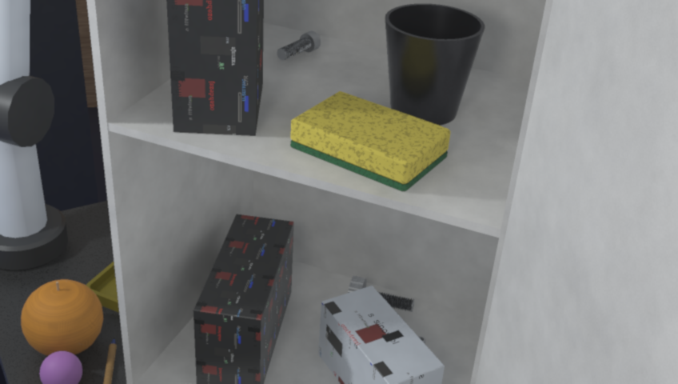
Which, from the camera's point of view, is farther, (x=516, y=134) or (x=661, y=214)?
(x=516, y=134)

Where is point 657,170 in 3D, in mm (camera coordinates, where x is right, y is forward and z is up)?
(144, 384, 10)

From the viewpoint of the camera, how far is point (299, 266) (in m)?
1.02

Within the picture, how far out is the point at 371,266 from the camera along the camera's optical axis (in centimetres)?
98.7

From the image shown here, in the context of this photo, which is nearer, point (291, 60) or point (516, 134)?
point (516, 134)

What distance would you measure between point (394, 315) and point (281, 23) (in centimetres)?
32.0

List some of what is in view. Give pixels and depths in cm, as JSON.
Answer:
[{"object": "cup", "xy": [430, 62], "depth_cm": 67.0}, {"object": "bolt", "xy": [300, 46], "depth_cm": 80.6}]

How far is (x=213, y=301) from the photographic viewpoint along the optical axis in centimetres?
80.3

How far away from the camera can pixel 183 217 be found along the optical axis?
2.788ft

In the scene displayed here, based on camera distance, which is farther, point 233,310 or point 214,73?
point 233,310

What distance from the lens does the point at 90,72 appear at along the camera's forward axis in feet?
10.44

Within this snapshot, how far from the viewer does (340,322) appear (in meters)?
0.83

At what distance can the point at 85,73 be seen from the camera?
10.429ft

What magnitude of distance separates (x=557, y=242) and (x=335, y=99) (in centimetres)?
25.2

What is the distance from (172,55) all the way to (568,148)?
311 mm

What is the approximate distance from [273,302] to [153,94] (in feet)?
0.81

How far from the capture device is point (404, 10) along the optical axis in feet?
2.35

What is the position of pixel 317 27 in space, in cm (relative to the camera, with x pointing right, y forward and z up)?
(-2.2, 86.2, 16.7)
